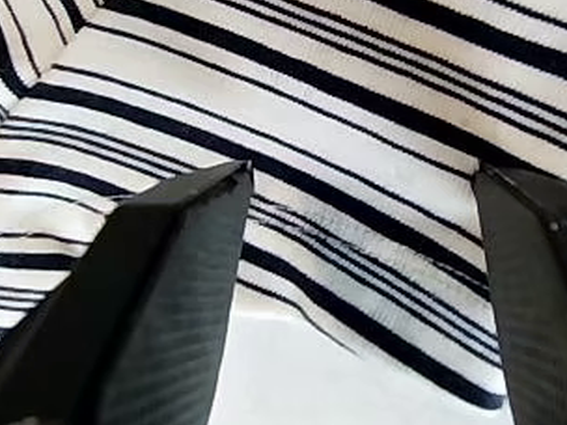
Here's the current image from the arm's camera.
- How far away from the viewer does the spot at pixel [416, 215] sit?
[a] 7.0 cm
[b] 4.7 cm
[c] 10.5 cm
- c
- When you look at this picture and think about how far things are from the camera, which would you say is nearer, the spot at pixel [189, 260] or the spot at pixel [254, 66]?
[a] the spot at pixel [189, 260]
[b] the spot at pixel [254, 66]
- a
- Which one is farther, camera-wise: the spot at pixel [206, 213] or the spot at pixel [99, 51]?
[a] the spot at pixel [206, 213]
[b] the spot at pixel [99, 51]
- b
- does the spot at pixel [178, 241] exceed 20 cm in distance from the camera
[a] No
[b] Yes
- a
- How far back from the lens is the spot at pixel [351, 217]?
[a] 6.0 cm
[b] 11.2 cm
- b
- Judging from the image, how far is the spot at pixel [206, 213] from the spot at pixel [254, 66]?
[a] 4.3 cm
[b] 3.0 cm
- a
